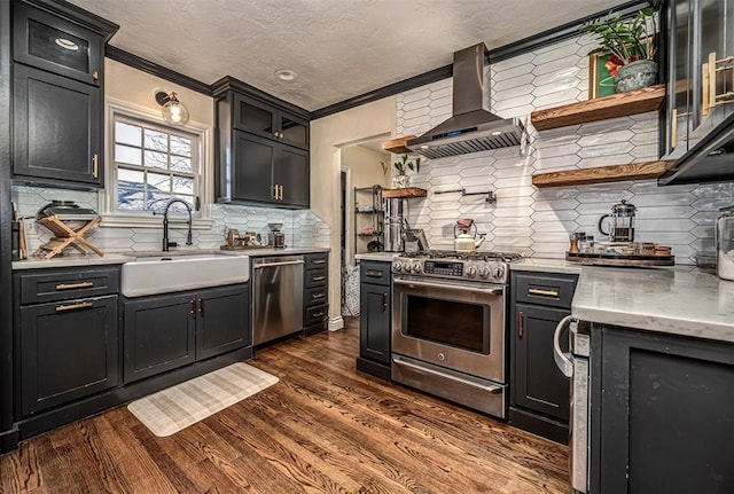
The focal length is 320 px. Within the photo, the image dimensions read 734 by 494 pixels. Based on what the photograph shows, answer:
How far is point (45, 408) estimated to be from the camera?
6.04 feet

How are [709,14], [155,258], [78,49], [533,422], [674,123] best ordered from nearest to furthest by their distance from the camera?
[709,14], [674,123], [533,422], [78,49], [155,258]

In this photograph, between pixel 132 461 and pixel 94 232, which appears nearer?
pixel 132 461

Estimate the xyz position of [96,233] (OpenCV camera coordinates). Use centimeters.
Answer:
(-219, -11, 262)

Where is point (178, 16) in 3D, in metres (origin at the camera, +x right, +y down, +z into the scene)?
(-1.33, -1.63, 2.29)

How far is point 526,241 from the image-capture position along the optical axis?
8.41 ft

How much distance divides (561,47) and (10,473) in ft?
13.6

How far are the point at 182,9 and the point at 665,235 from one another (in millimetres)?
3520

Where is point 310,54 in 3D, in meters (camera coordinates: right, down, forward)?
(-0.49, -1.65, 2.77)

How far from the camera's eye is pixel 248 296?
300cm

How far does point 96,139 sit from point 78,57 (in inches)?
21.6

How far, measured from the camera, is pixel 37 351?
182 centimetres

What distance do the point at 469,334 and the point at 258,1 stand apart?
2.61m

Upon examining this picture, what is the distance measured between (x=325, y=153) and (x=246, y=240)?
55.6 inches

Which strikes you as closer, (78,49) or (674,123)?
(674,123)

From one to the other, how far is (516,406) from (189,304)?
2411mm

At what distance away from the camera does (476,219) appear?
2.81 m

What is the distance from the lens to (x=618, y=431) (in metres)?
0.81

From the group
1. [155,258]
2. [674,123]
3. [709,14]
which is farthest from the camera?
[155,258]

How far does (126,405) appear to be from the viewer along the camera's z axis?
2158 mm

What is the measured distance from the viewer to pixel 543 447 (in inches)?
69.7

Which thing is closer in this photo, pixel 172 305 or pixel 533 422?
pixel 533 422

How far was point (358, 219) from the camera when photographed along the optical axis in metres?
5.30
